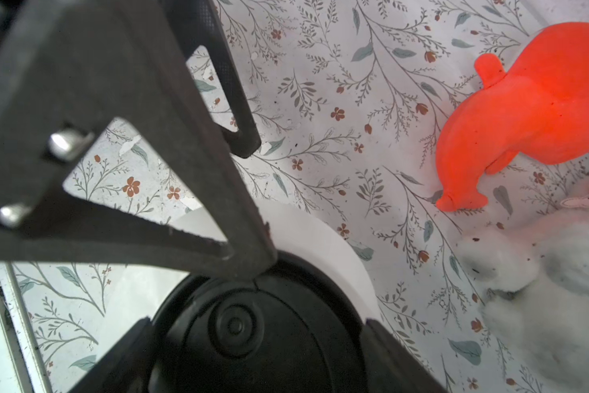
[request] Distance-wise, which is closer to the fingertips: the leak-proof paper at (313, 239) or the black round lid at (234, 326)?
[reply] black round lid
